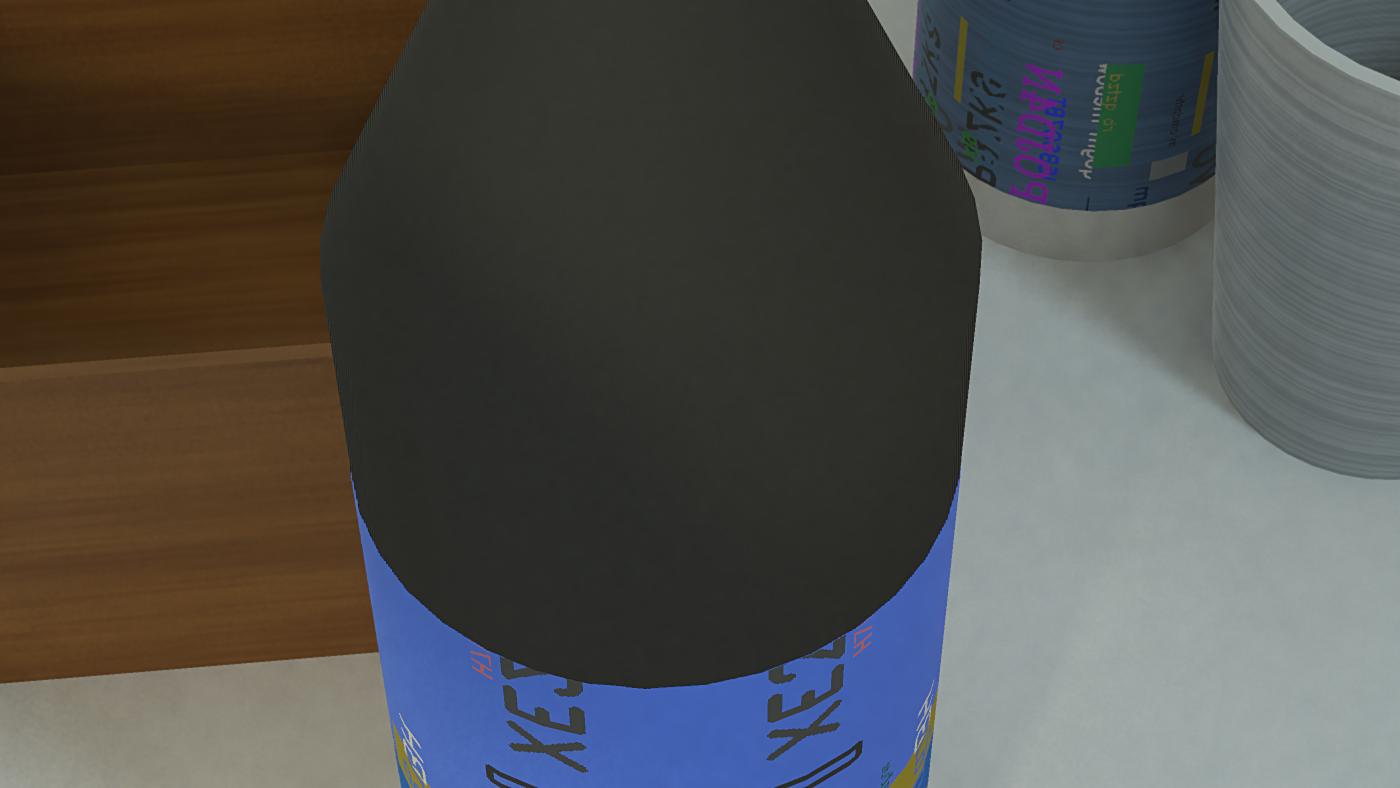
Seen from the camera, the surface at x=1075, y=82 lies at a depth of 54.6 centimetres.
Weighing the surface at x=1361, y=189 against the surface at x=320, y=177 for camera distance, the nearer is the surface at x=1361, y=189.
Going straight from the surface at x=251, y=114 to the surface at x=566, y=497 covers 29.1 centimetres.
